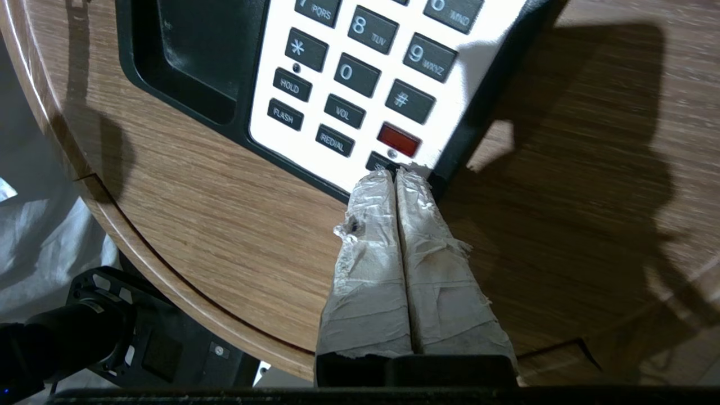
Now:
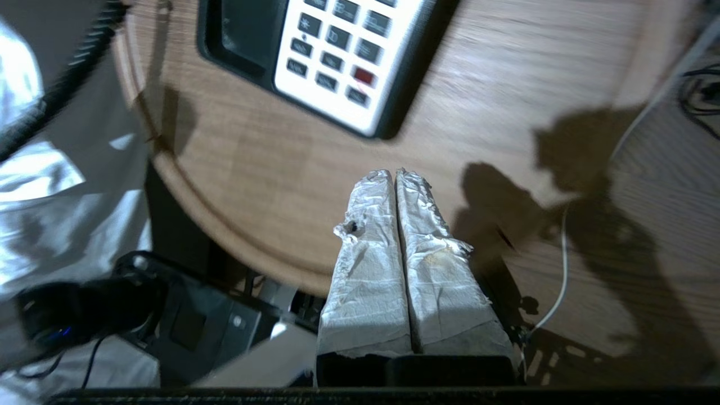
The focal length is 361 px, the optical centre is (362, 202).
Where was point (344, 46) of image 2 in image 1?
[368, 90]
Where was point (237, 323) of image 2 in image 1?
[220, 351]
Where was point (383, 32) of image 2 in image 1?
[440, 74]
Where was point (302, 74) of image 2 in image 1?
[295, 126]
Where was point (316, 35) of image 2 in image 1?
[318, 67]
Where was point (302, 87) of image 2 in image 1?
[294, 144]
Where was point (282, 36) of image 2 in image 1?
[258, 63]
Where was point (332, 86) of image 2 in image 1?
[344, 150]
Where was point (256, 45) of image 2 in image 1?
[219, 68]
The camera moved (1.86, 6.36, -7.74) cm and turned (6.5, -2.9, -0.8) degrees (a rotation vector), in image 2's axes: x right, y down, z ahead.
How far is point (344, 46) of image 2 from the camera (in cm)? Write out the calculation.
Same point in image 1: (368, 90)
Lens distortion: small
With the camera's turn undone = (368, 90) rotated by (-6.5, 2.9, 0.8) degrees = (387, 134)
Parallax in y = 134 - 46 = 88 px
Pixels from centre = 134 - 202 = -68 px
Depth = (focal length * move down - pixels from centre * move ahead) / parallax = (361 * 6.36 - (-68) * (-7.74)) / 88 = (2295.96 - 526.32) / 88 = 1769.64 / 88 = 20.1 cm
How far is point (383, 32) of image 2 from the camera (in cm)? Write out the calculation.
Same point in image 1: (440, 74)
Lens distortion: small
With the camera's turn undone = (440, 74) rotated by (-6.5, 2.9, 0.8) degrees = (458, 118)
Parallax in y = 118 - 32 = 86 px
Pixels from centre = 118 - 202 = -84 px
Depth = (focal length * move down - pixels from centre * move ahead) / parallax = (361 * 6.36 - (-84) * (-7.74)) / 86 = (2295.96 - 650.16) / 86 = 1645.8 / 86 = 19.1 cm
